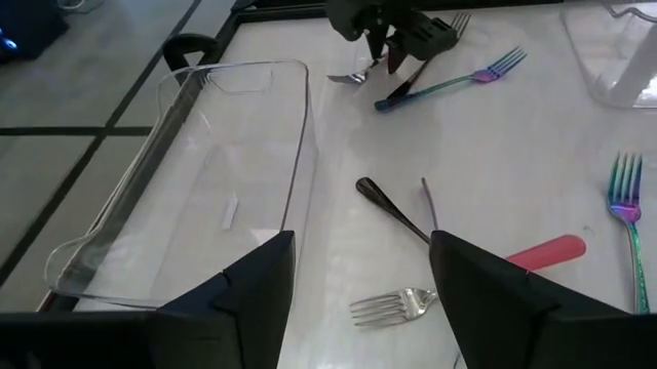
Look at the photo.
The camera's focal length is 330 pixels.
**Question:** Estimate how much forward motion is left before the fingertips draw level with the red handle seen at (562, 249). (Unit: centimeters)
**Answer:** 14.0 cm along the approach axis.

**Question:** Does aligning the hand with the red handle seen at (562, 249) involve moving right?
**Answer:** Yep.

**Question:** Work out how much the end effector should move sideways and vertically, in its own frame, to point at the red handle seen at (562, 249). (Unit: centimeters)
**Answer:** Move the gripper 17.8 cm right and 8.5 cm down.

